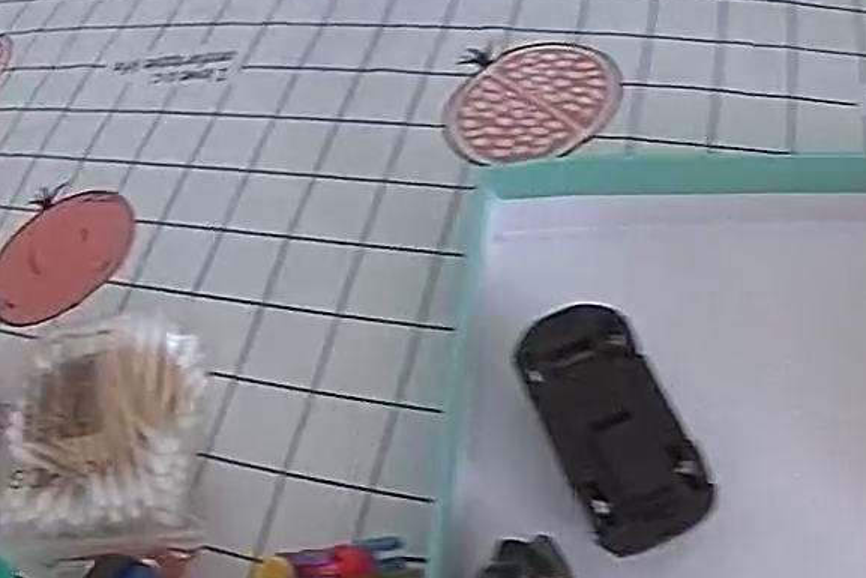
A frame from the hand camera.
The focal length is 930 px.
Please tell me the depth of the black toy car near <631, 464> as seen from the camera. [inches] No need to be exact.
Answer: About 9 inches.
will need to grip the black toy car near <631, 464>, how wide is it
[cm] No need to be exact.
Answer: Around 3 centimeters across.
